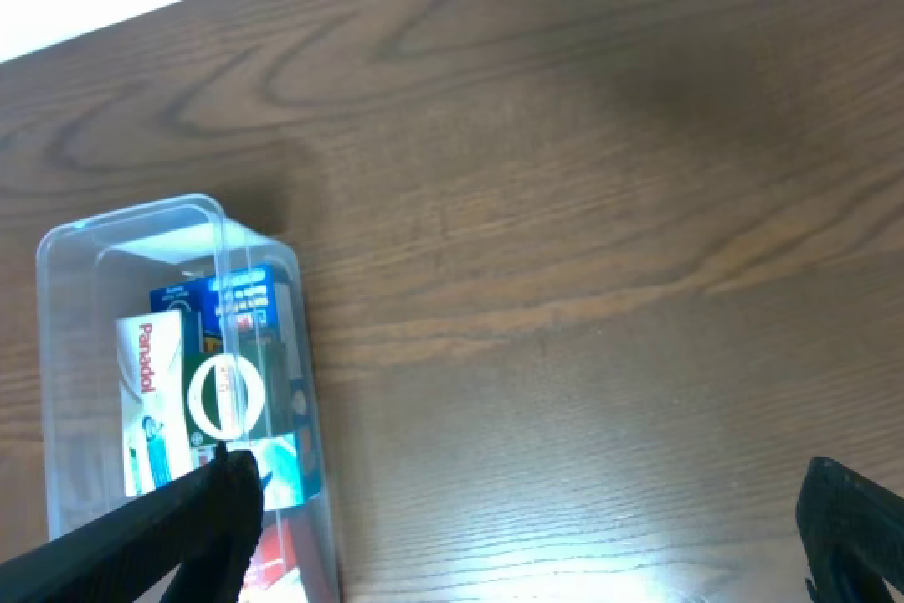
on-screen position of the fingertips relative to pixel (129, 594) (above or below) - above
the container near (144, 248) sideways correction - left by 11 inches
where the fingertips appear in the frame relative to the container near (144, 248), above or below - below
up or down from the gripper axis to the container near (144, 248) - down
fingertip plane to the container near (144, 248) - 11 inches
